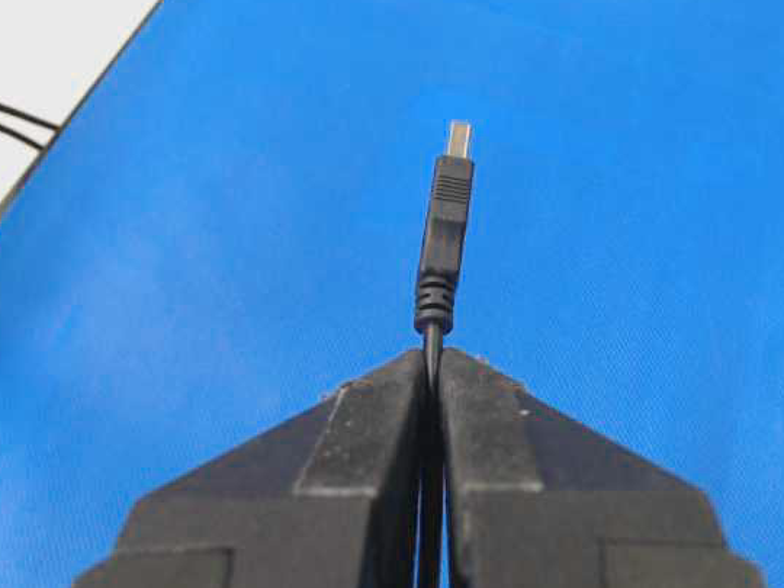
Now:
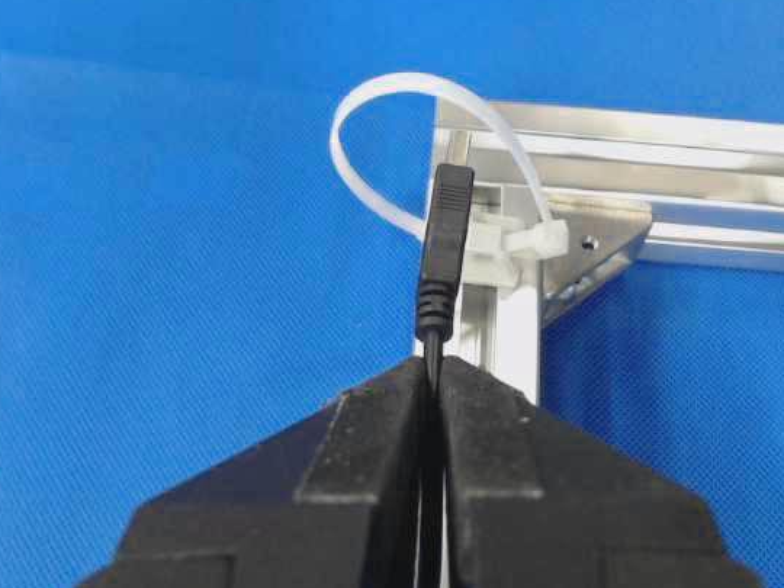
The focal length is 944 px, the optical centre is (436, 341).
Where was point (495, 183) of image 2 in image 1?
out of view
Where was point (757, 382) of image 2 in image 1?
out of view
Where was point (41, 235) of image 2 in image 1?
[624, 196]
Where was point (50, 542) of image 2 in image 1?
[637, 422]
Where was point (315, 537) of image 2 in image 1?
on the gripper
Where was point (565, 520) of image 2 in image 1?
on the gripper
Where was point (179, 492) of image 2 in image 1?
on the gripper
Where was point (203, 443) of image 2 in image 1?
[757, 378]
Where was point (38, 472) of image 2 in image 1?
[627, 369]
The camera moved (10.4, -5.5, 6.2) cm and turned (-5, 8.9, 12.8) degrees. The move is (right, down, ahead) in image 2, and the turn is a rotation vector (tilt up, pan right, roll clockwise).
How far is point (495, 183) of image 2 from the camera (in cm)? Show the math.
Same point in image 1: out of view, so can't triangulate
Estimated depth: about 23.2 cm
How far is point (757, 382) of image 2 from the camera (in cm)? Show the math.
Same point in image 1: out of view, so can't triangulate
Estimated depth: about 24.1 cm
